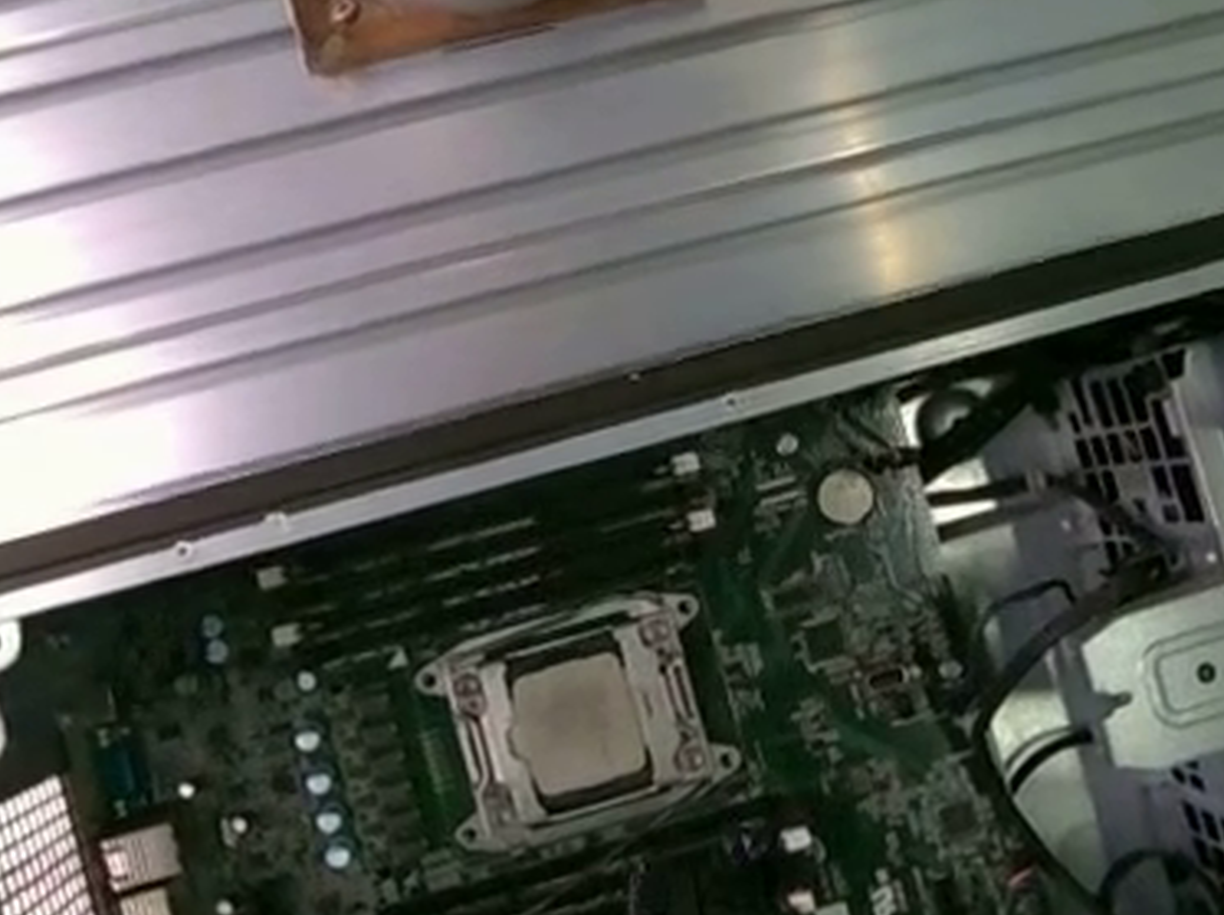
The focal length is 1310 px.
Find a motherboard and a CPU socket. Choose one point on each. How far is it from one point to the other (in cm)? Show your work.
Motherboard: pixel (379, 755), depth: about 45.2 cm
CPU socket: pixel (575, 706), depth: about 45.7 cm
Difference across the image: about 7.0 cm
Depth difference = 45.7 - 45.2 = 0.5 cm
Total distance = sqrt(difference across the image^2 + depth difference^2) = sqrt(7.0^2 + 0.5^2) = 7.0 cm
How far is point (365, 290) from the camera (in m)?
0.497
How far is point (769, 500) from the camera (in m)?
0.477
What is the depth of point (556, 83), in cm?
51.0
